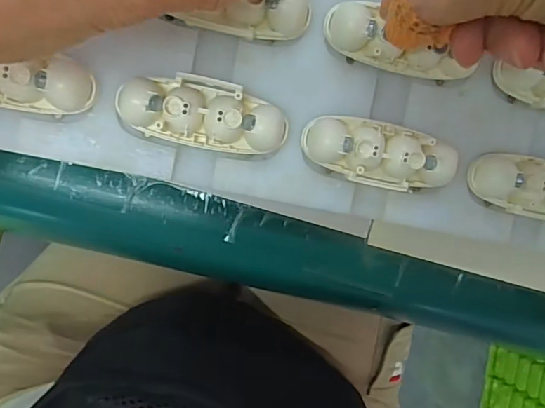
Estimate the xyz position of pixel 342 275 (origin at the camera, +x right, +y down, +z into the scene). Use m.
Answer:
(0.033, 0.033, 0.230)

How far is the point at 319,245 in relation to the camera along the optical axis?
227 mm

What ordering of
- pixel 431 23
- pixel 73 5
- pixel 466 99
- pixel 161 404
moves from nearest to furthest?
pixel 73 5 → pixel 431 23 → pixel 466 99 → pixel 161 404

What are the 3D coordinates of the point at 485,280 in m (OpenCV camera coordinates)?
(0.102, 0.037, 0.234)

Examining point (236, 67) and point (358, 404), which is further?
point (358, 404)

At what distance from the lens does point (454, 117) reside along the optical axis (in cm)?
20.6

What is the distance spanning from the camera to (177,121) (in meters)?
0.18

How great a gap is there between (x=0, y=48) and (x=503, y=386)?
1216mm

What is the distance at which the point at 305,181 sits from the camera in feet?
0.67

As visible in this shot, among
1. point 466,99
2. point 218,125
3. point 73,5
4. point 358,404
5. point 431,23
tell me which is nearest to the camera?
point 73,5

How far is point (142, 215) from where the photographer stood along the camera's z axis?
0.719 feet

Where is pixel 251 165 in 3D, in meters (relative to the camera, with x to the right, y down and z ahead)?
(-0.008, -0.016, 0.203)

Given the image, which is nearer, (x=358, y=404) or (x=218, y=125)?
(x=218, y=125)

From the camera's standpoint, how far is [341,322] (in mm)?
392

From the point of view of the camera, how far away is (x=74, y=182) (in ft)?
0.70

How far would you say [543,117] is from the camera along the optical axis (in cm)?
21.3

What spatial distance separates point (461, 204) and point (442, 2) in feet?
0.32

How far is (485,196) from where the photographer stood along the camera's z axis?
0.21 metres

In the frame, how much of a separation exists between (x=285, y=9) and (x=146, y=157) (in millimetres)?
77

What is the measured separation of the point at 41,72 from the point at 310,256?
131 mm

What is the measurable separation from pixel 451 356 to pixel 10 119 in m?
1.13

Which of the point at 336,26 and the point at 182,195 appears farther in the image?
the point at 182,195

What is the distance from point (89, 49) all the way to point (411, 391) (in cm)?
110.1
